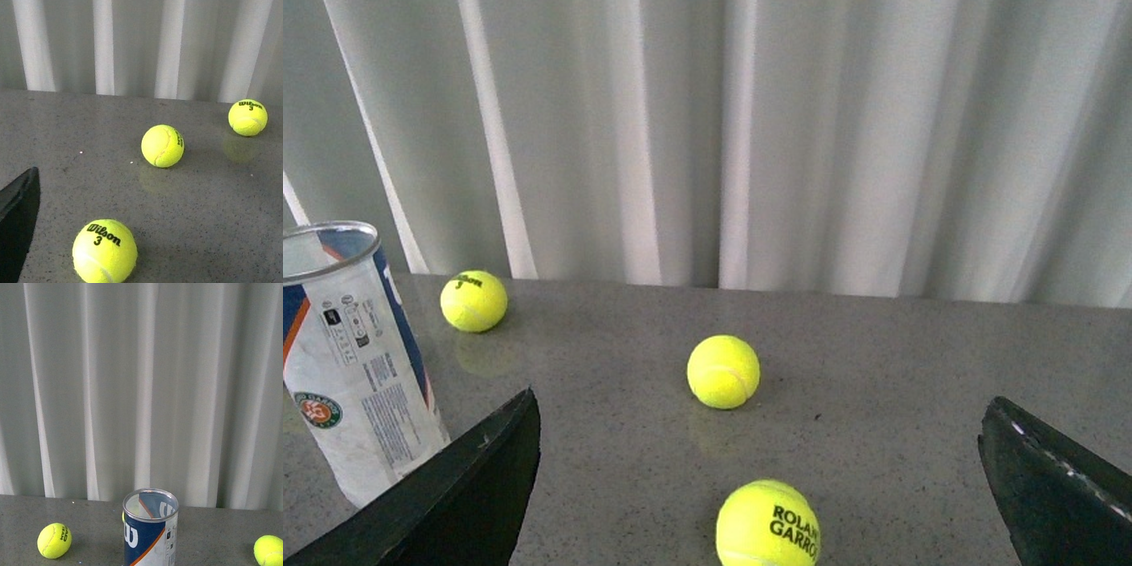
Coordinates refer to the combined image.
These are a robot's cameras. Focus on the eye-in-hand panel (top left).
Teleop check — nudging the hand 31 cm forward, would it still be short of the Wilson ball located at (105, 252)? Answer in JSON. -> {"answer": false}
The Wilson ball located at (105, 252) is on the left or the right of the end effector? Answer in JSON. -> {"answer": "left"}
